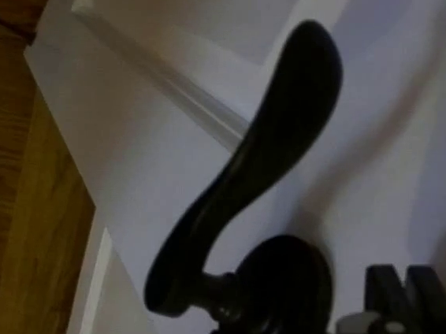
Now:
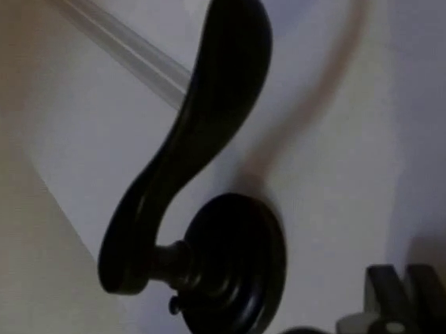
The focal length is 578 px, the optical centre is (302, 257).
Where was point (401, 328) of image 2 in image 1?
on the gripper
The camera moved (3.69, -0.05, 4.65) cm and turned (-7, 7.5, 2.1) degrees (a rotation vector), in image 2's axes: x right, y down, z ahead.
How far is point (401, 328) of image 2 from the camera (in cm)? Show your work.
Match in image 1: it moves with the camera, so can't triangulate
Depth by eye ~ 12.7 cm
